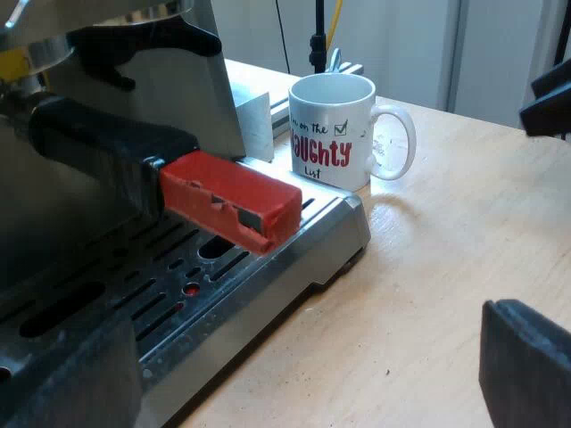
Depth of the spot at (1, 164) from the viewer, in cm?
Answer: 31.8 cm or so.
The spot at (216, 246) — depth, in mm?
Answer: Close to 381 mm.
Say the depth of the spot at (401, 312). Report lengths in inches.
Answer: Approximately 15.4 in.
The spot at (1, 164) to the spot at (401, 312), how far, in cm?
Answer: Approximately 27.8 cm.
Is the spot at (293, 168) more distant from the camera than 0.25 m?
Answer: Yes
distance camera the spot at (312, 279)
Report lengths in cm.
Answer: It's roughly 39.2 cm from the lens.
